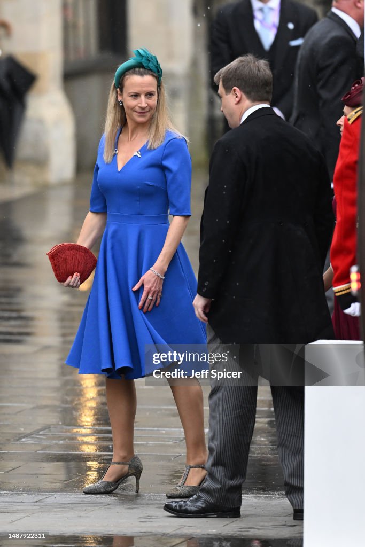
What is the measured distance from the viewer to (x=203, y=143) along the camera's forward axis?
3303 centimetres

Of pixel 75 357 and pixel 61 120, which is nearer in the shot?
pixel 75 357

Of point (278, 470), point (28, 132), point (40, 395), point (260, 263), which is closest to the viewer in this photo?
point (260, 263)

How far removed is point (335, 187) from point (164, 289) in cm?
166

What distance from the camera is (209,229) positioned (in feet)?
31.3

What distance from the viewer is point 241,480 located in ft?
32.4

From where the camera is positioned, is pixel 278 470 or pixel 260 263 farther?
pixel 278 470

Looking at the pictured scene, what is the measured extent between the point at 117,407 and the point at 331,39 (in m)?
3.73

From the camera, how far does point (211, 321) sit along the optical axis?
9.82 meters

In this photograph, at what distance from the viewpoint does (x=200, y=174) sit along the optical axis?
33.5m

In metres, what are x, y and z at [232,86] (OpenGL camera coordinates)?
(0.20, 0.73, -9.84)

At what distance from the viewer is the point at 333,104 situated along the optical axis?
46.1 feet

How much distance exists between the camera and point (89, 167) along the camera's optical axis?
37062mm

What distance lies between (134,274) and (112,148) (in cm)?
60

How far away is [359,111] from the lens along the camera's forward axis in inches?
376

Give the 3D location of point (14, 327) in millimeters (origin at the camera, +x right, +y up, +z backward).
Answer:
(-1312, -419, -19531)

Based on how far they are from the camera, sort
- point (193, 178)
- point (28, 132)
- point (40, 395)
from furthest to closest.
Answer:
point (28, 132) > point (193, 178) > point (40, 395)

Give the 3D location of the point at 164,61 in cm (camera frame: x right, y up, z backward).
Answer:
(-31, 357, -4219)

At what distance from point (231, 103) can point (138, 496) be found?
1.95 m

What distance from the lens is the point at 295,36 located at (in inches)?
584

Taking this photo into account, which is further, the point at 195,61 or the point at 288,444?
the point at 195,61

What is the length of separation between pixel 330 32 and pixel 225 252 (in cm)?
474

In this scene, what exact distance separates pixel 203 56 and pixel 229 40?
2781 cm
